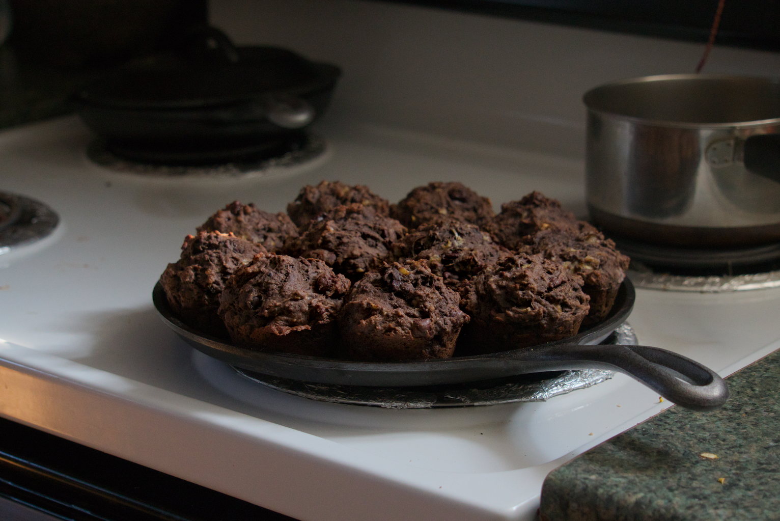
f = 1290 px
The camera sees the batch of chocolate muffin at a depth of 71.2 cm.
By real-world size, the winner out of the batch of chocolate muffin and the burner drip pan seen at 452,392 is the batch of chocolate muffin.
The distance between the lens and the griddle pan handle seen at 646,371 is 64.1 cm.
